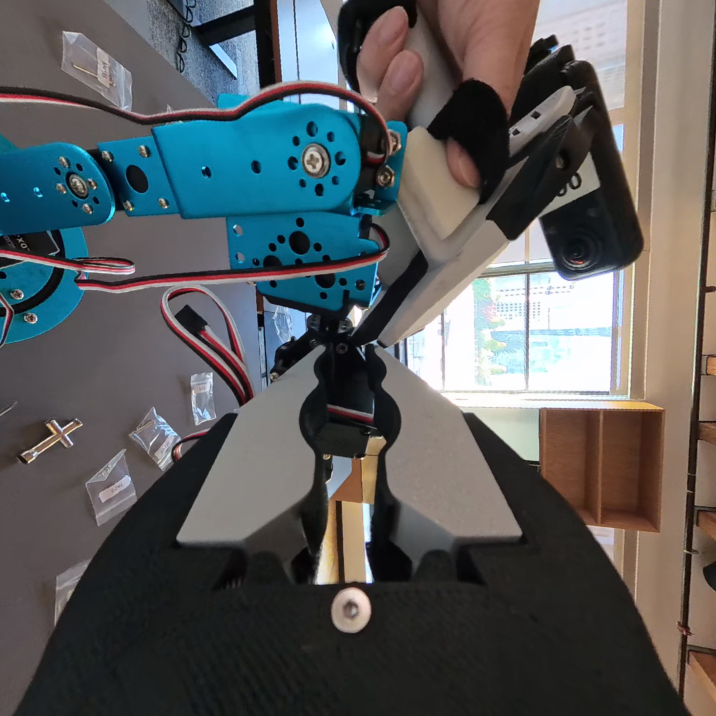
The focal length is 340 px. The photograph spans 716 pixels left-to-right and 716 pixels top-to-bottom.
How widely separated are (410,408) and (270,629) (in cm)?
6.1

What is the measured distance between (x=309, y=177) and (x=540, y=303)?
11.918 ft

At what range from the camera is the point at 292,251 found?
128 mm

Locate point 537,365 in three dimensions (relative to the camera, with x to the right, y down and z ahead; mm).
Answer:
(1747, 73, 3290)

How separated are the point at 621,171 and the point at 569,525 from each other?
0.693ft

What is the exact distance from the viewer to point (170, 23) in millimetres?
1773

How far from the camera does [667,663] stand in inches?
107.75

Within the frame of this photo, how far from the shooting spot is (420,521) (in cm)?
6.5

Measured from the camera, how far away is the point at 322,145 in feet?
0.321

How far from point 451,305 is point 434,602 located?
3.652 meters

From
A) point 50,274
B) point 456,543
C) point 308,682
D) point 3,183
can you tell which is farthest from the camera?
point 50,274

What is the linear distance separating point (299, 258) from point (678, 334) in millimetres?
3605

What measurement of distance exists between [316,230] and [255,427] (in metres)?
0.072

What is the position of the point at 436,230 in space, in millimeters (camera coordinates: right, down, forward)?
(32, -51, 139)

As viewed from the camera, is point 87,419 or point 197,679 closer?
point 197,679

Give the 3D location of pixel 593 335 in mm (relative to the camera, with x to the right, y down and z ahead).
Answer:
(2151, -203, 3109)

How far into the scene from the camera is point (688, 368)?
8.744ft

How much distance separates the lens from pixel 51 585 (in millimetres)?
265

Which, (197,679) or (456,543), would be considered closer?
(197,679)

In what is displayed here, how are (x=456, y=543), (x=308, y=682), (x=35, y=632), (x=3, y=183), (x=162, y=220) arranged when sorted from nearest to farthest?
(x=308, y=682) → (x=456, y=543) → (x=3, y=183) → (x=35, y=632) → (x=162, y=220)

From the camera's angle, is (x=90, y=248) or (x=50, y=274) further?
(x=90, y=248)

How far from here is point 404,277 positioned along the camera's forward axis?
0.561 feet

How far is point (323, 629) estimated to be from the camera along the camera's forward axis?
0.046m
